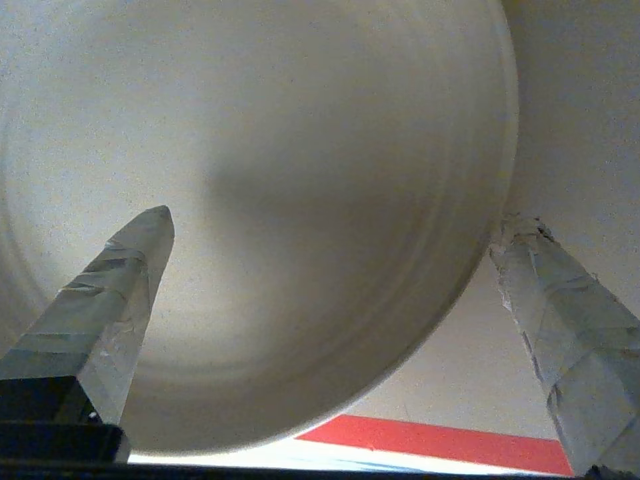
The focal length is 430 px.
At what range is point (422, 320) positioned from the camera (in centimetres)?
11.6

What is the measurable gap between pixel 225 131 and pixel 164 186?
3.0 centimetres

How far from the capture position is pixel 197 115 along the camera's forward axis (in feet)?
0.514

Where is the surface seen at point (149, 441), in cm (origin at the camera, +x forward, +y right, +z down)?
(11.8, -4.8, 5.7)

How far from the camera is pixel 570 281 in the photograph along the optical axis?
0.305 ft

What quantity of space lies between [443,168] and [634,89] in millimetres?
66

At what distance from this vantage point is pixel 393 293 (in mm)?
135

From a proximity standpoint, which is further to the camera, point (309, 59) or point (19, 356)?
point (309, 59)

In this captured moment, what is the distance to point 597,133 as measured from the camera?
0.456 feet

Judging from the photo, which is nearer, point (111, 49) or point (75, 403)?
point (75, 403)

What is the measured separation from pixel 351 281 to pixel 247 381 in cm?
4.6

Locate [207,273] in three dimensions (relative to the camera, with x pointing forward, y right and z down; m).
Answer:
(0.148, -0.039, 0.011)

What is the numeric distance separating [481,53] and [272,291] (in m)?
0.098

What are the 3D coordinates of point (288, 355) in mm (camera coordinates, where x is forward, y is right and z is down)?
(139, -10, 37)

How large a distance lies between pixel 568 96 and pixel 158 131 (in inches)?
5.56

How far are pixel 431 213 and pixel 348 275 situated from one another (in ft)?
0.107

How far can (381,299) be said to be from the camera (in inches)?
5.36

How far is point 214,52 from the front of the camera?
159mm

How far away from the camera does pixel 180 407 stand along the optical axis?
5.13 inches

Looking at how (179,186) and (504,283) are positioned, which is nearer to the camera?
(504,283)

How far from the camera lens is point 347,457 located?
0.445ft

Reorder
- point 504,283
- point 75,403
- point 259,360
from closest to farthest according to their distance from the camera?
point 75,403
point 504,283
point 259,360

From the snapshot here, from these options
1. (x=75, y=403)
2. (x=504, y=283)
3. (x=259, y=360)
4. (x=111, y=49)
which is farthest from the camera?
(x=111, y=49)
